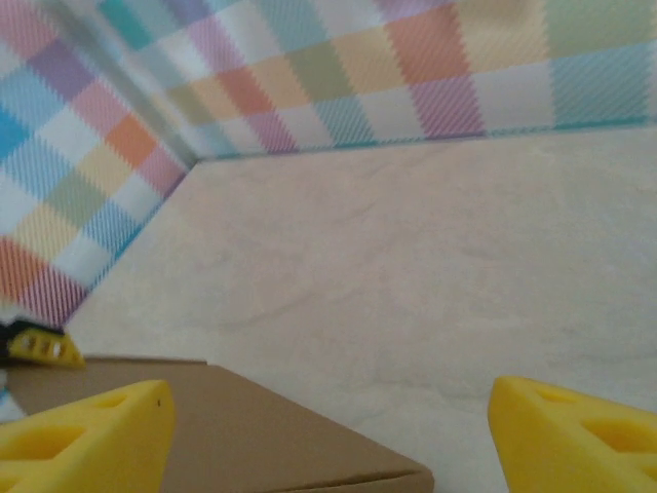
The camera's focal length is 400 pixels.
In terms of distance from the camera, does the box at (258, 443) exceed pixel (358, 351)? -> No
Pixel (438, 23) is how far from the box at (258, 443) in inches? Just the number. -> 18.7
Give me the depth of pixel (260, 280). Report lengths in inches. Just the number. -> 22.2
Less than 10 inches from the camera: is that where pixel (161, 337) is? -> No
So which is further, pixel (364, 193) or pixel (438, 23)? -> pixel (364, 193)
From where this photo was taken, how far away is pixel (24, 324) in inches? Just the number. -> 11.4
How far is pixel (260, 280) located from pixel (364, 193) in inches? Just the number. -> 7.6
